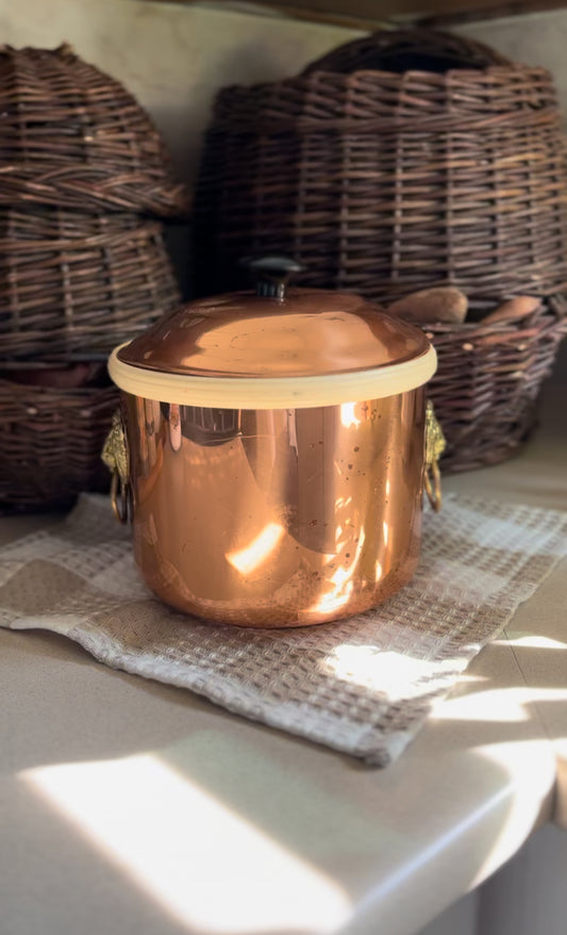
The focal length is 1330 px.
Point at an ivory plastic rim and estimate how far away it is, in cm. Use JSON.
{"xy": [271, 386], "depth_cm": 75.0}
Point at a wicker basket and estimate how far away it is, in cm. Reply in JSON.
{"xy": [492, 382], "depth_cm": 106.6}
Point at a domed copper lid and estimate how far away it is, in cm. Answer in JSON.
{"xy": [277, 341], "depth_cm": 76.3}
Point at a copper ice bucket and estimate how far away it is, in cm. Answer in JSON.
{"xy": [272, 456], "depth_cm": 76.7}
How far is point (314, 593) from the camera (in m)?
0.792
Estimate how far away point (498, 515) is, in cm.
101.5
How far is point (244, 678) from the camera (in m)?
0.768
